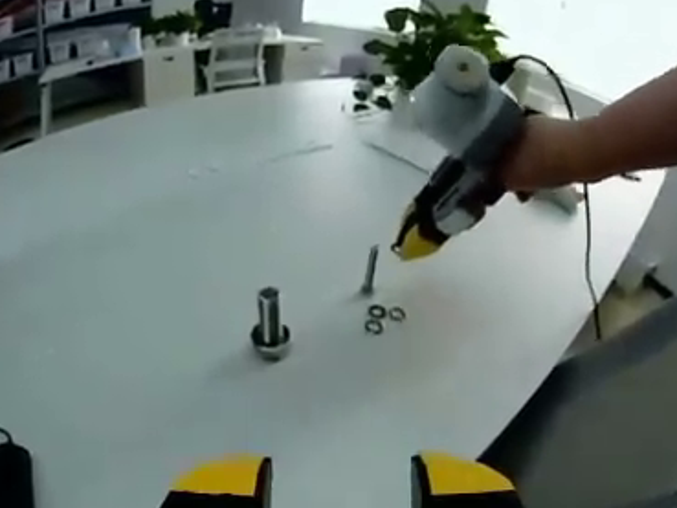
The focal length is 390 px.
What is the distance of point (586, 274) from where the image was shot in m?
0.508

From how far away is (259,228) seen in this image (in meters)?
0.517

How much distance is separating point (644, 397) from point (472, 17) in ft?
3.415

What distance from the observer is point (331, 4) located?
383.8cm

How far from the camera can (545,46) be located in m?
2.173

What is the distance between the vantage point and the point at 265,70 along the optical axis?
11.450 ft

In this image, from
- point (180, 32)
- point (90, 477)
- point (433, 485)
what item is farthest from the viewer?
point (180, 32)

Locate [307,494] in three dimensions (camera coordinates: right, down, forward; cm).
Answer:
(-2.2, 17.3, 24.3)

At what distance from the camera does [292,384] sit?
32.3 cm

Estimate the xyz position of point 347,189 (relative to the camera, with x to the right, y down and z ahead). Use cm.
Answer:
(1.5, -10.5, 63.0)

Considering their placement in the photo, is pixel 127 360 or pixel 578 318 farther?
pixel 578 318

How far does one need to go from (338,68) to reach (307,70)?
494 millimetres

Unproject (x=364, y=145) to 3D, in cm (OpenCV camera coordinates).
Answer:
(5.5, -23.3, 81.4)

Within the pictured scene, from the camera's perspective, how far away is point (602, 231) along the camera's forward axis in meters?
0.644

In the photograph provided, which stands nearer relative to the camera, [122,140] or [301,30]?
[122,140]

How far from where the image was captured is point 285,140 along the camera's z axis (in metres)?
0.801

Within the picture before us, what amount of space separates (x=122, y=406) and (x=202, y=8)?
4697mm

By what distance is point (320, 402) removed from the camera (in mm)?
310

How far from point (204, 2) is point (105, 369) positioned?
468.5cm

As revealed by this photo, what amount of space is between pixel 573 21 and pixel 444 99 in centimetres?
272.8

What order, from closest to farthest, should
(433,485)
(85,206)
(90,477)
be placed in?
(433,485)
(90,477)
(85,206)

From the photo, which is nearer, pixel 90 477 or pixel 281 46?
pixel 90 477

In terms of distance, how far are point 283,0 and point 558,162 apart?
210.17 inches
